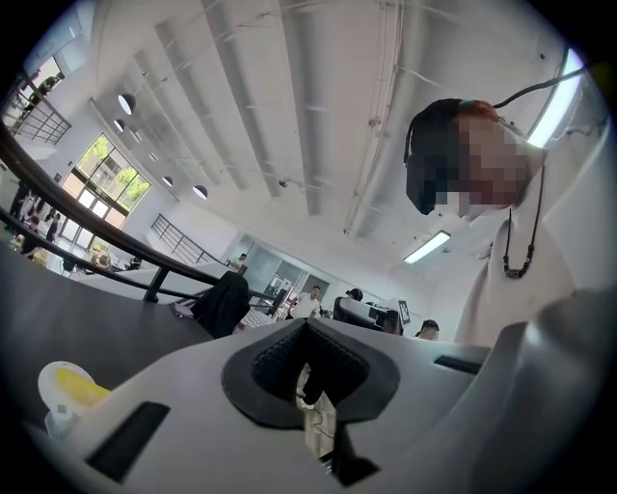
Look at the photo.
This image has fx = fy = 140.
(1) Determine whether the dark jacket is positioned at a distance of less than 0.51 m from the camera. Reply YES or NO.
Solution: NO
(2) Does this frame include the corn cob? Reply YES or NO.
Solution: NO
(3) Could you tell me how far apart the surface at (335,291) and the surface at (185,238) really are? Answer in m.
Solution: 5.09 m
